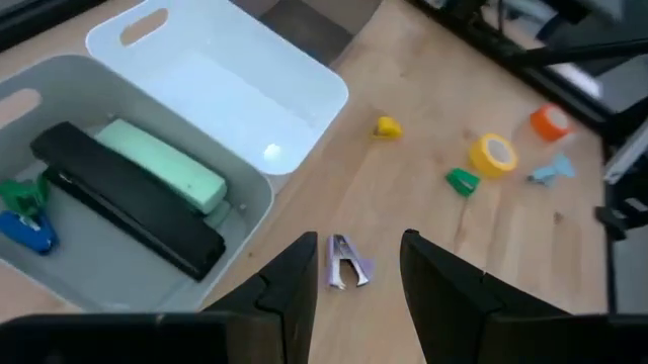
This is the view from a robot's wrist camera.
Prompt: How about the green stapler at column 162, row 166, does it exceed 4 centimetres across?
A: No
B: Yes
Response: A

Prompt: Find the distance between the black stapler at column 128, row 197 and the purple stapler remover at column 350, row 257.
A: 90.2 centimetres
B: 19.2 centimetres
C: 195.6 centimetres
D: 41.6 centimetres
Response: B

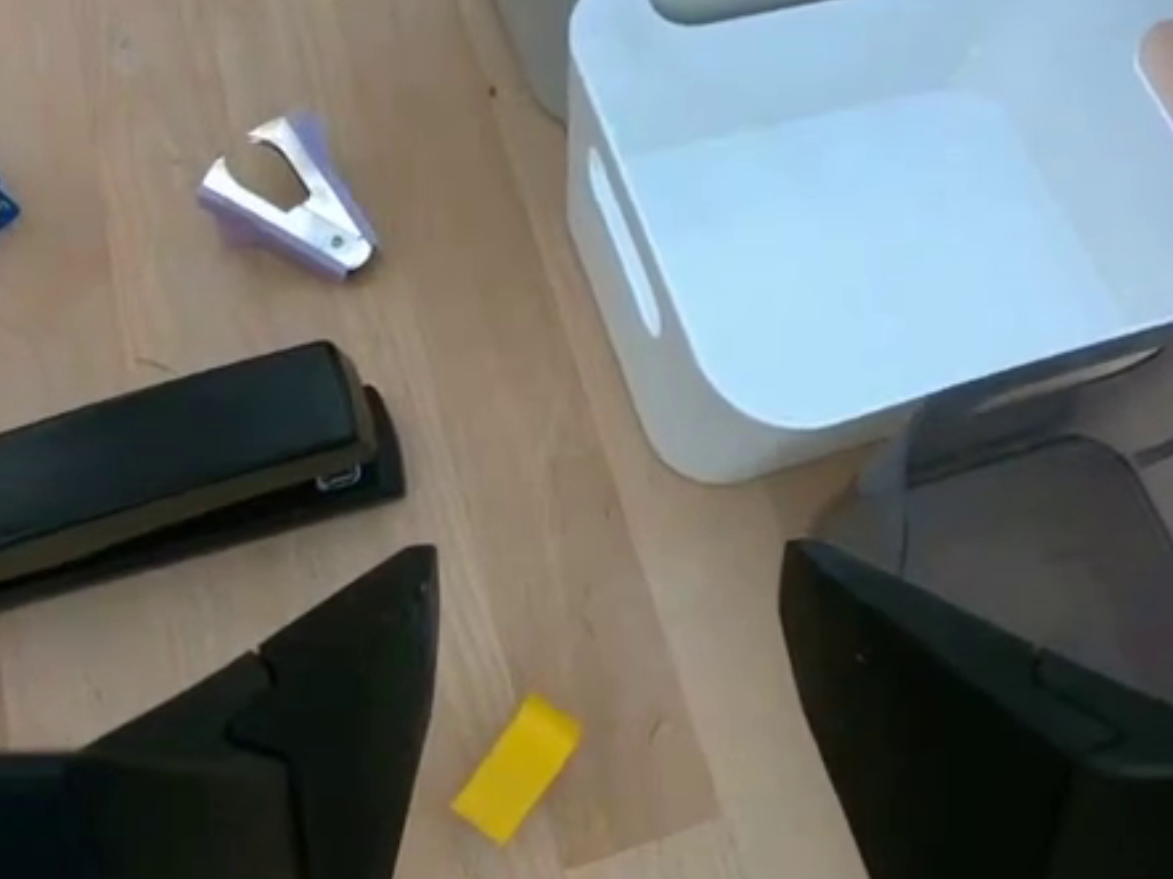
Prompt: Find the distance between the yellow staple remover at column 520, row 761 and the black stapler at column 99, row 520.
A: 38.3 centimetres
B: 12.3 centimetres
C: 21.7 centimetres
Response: B

